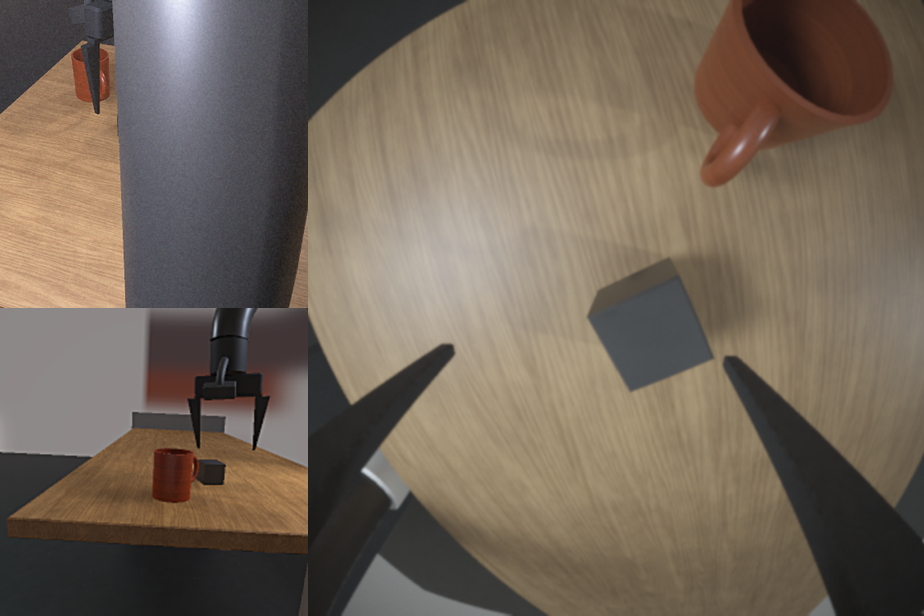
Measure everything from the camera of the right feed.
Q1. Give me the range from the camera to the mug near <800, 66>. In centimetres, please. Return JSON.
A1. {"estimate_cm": 11.5}

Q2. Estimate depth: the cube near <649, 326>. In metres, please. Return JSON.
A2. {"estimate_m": 0.141}

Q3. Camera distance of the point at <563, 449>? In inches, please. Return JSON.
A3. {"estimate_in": 9.1}

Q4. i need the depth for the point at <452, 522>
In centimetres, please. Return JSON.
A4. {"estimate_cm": 30.6}

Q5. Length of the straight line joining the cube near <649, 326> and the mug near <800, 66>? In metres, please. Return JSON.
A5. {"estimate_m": 0.168}

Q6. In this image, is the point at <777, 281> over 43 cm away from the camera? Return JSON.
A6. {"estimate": false}

